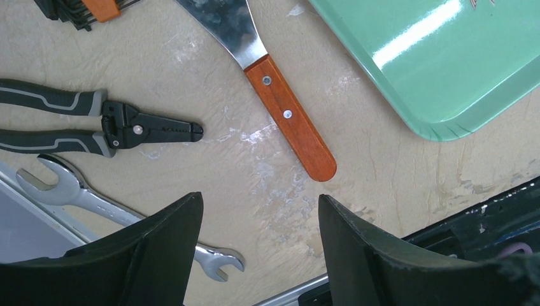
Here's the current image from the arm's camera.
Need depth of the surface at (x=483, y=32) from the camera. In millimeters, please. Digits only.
209
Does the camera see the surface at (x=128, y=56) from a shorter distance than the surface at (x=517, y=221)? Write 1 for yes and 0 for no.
1
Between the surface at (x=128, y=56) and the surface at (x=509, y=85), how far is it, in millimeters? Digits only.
304
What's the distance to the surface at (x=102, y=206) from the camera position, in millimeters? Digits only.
252
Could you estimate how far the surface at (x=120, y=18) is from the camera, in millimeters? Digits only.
188
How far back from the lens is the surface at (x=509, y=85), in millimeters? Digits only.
225
